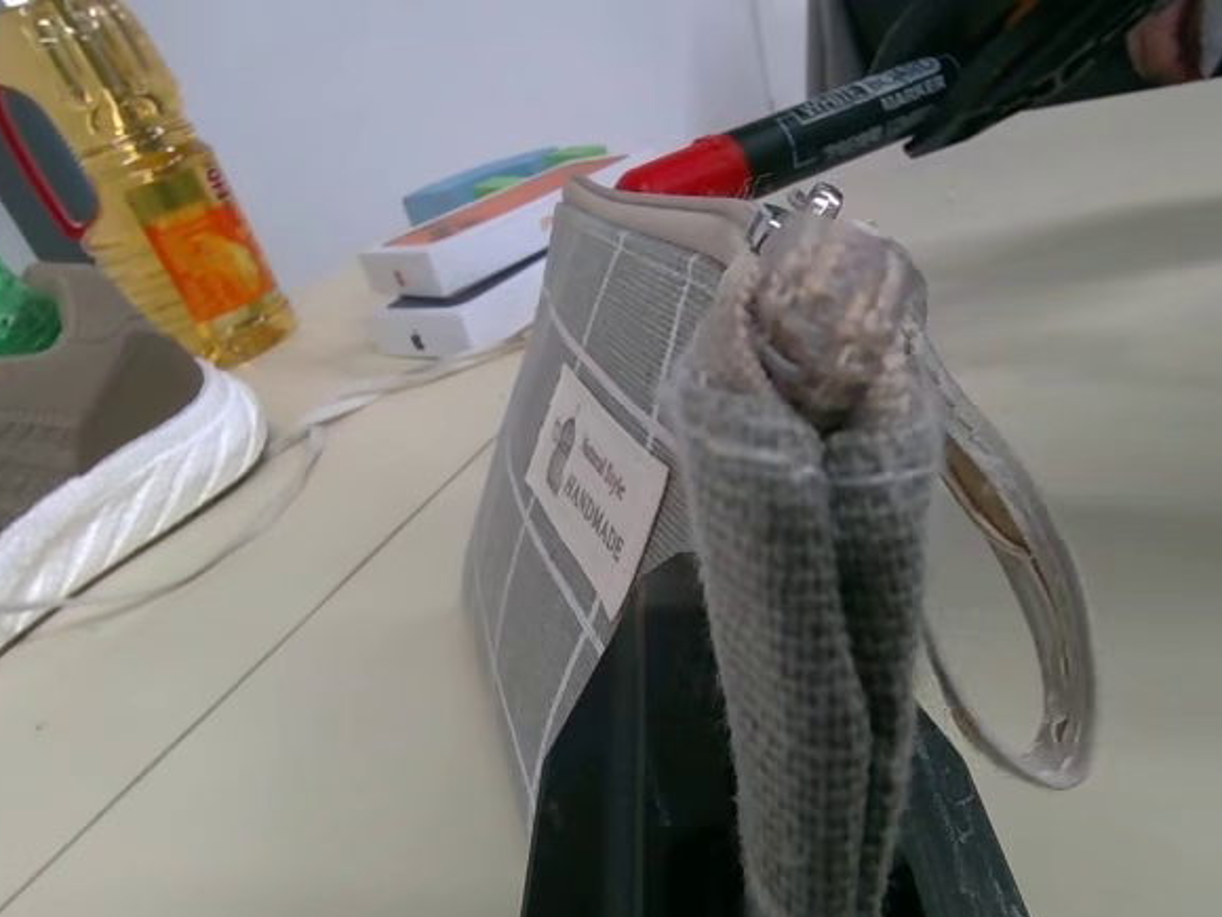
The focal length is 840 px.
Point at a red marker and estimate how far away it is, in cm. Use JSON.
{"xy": [860, 116], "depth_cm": 21.6}
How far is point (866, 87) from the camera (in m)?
0.220
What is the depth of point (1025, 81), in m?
0.225
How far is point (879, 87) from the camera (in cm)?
22.0
